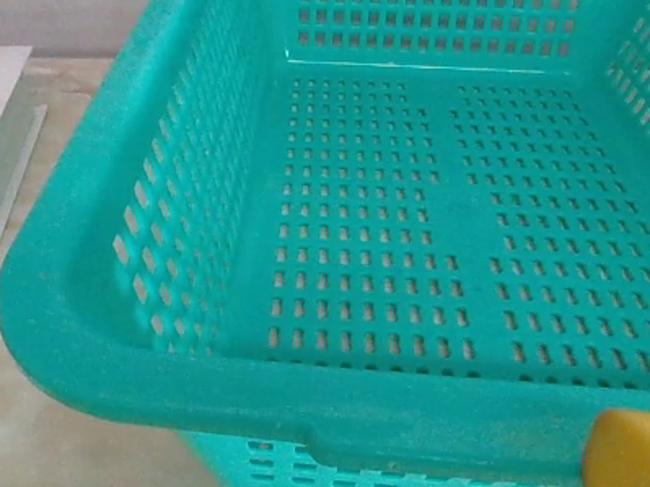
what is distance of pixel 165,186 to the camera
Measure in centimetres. 18.4 cm or so.
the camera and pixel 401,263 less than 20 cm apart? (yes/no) No
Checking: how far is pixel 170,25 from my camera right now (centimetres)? The camera is 20.5 cm from pixel 170,25.
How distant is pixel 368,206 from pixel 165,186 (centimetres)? Around 13.3 cm.
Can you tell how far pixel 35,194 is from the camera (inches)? Close to 11.6 in.
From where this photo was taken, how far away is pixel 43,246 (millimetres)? It's about 126 mm away.
